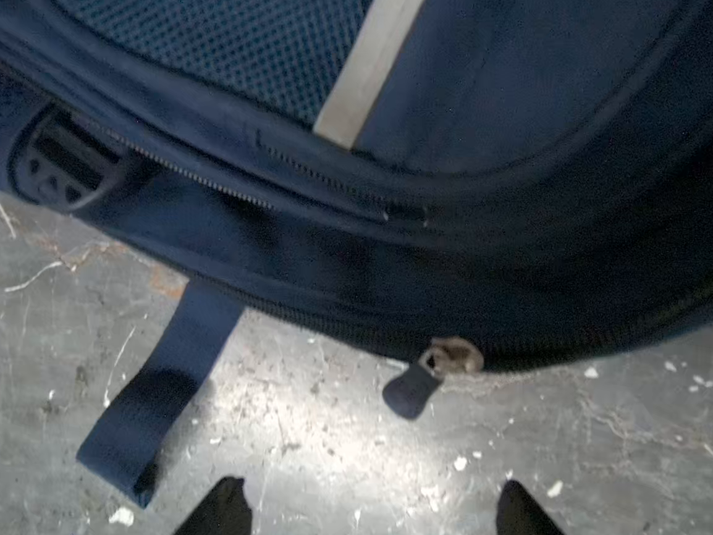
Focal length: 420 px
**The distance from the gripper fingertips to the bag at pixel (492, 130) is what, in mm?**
82 mm.

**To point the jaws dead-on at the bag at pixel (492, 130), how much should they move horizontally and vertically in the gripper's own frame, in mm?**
28 mm right; 70 mm up.

